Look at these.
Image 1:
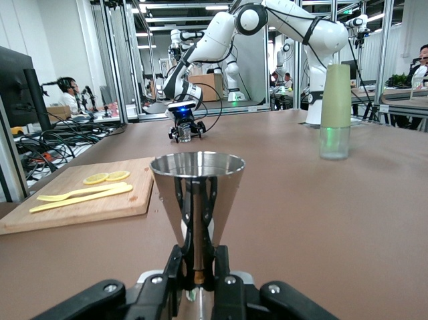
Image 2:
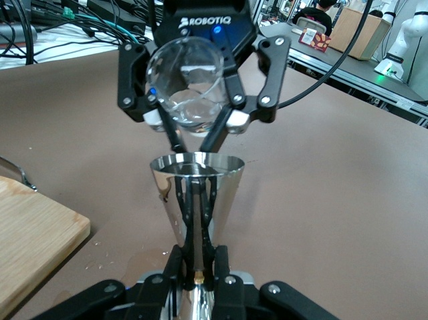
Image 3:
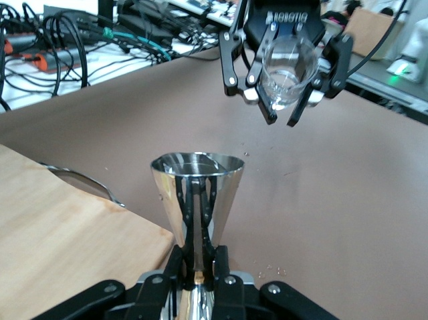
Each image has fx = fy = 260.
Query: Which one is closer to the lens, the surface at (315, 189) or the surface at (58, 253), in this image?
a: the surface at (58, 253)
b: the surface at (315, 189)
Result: a
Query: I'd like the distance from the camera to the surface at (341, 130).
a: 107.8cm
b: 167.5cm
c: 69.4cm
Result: c
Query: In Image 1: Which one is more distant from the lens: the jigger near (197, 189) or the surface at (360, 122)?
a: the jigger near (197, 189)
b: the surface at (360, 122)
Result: b
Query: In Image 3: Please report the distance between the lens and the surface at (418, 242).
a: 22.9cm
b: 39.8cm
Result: b
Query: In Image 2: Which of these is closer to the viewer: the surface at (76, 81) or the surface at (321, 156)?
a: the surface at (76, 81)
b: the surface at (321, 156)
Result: a
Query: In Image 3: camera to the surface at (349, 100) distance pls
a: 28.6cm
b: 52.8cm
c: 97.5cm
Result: c
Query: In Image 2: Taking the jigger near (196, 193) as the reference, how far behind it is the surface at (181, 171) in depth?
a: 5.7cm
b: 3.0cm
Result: b
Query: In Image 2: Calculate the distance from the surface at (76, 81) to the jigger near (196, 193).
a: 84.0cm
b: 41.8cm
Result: b
